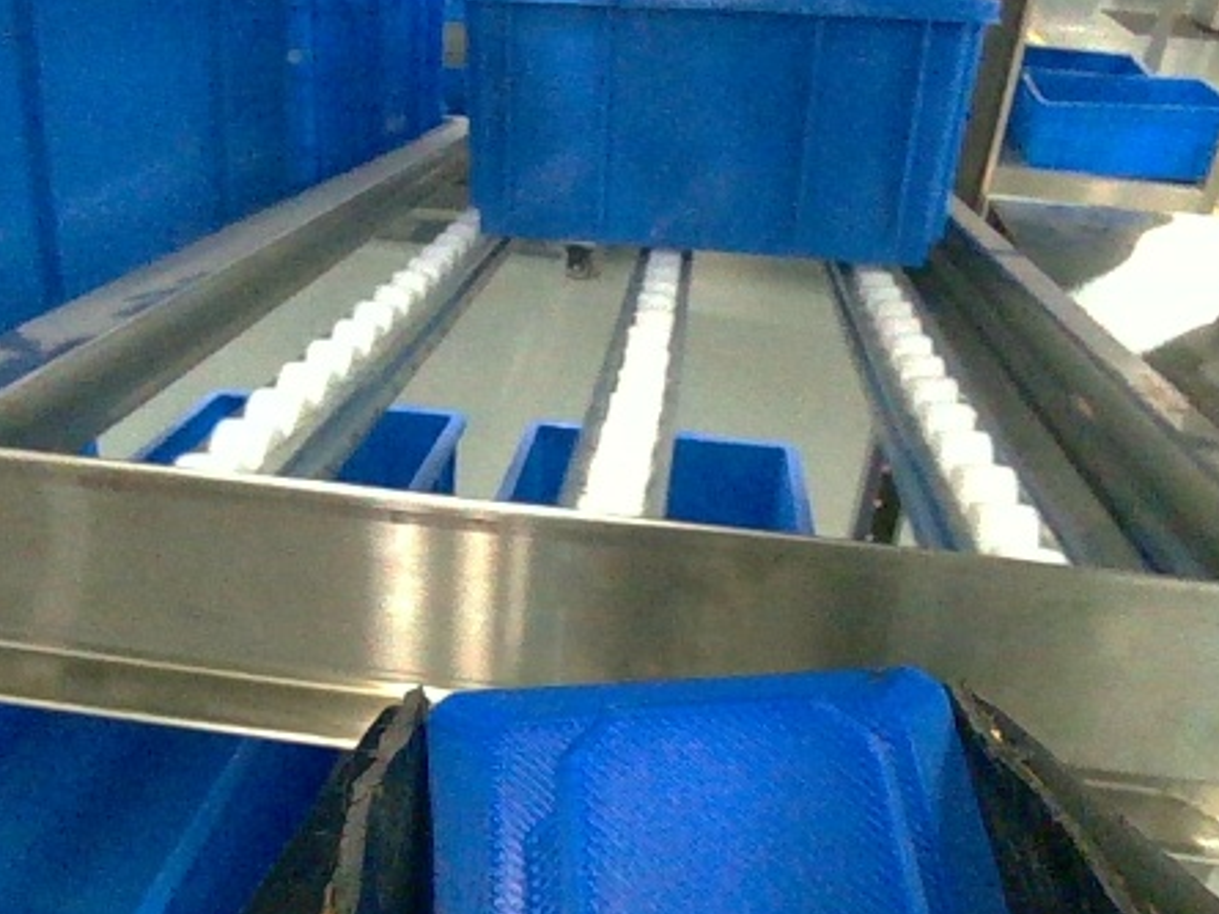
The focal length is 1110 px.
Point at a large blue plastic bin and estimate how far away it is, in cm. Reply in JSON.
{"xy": [715, 31], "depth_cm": 70.2}
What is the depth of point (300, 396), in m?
0.484
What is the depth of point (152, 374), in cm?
48.7
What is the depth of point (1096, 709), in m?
0.338
